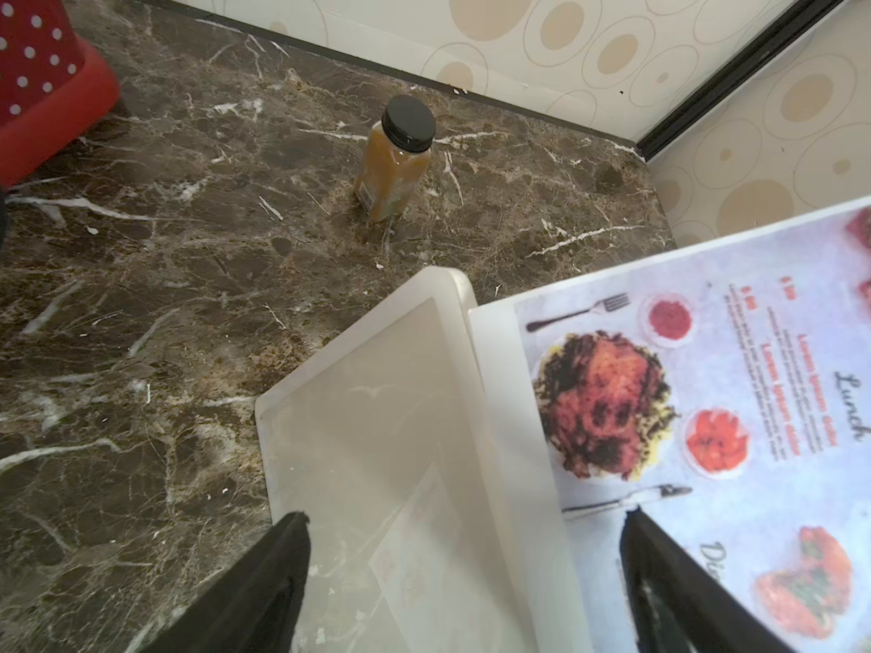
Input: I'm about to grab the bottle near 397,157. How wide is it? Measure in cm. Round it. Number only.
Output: 5
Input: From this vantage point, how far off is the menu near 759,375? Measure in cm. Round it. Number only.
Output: 10
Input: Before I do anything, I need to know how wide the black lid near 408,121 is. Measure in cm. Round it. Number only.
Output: 4
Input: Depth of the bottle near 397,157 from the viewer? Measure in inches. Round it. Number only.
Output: 12
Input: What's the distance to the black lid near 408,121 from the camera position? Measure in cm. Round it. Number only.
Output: 29
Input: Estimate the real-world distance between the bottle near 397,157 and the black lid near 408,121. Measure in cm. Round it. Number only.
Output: 3
